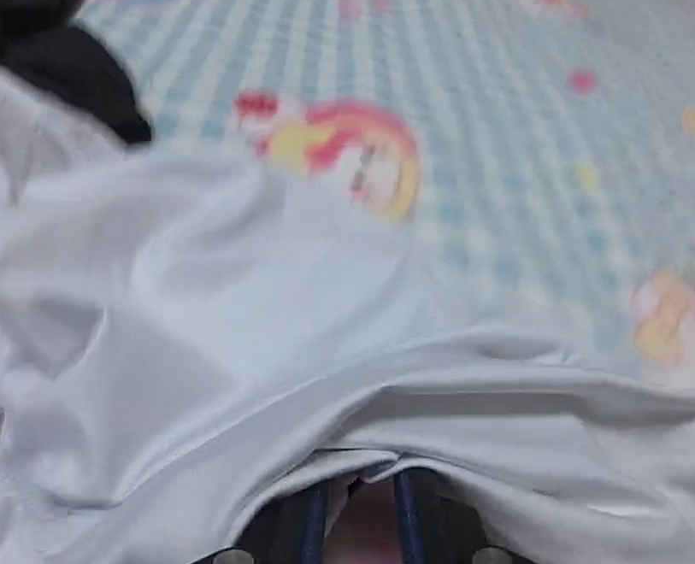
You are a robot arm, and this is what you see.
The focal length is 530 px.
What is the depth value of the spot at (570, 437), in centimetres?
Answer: 14.3 cm
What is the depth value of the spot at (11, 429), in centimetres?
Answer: 13.7 cm
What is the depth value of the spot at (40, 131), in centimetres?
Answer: 20.3 cm
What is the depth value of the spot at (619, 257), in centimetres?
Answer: 31.8 cm
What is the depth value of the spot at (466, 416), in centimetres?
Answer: 13.7 cm
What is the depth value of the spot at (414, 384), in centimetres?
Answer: 13.0 cm
